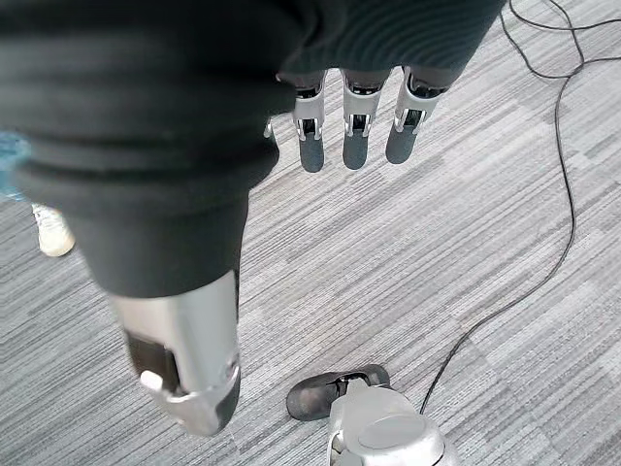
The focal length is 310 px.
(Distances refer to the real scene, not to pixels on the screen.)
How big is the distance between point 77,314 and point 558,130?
3.369ft

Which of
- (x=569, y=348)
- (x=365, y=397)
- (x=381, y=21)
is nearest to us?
(x=381, y=21)

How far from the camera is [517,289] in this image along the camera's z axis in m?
0.54

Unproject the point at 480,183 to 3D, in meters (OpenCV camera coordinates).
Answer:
(0.365, -0.127, 0.607)

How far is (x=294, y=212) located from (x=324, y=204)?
0.06 m

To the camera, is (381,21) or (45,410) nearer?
(381,21)

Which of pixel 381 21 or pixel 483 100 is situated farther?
pixel 483 100

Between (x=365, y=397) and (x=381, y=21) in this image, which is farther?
(x=365, y=397)

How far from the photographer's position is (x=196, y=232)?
0.06m

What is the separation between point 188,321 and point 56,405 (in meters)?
0.67

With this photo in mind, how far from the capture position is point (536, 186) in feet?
1.96

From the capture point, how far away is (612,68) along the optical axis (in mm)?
673

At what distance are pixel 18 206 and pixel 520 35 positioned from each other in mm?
1237

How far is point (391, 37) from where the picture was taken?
0.246ft

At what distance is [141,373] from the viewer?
0.07 m

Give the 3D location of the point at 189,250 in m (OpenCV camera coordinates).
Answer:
(-0.021, 0.001, 0.061)

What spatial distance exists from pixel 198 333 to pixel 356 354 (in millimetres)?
503

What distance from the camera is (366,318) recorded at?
0.54m

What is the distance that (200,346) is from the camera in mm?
70

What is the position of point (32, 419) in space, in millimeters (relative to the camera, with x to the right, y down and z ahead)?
(-464, 304, 535)

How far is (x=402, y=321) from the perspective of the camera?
1.763 feet

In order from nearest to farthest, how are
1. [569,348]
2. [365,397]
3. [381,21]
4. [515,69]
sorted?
[381,21] < [365,397] < [569,348] < [515,69]

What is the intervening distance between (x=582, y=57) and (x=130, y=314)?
40.76 inches
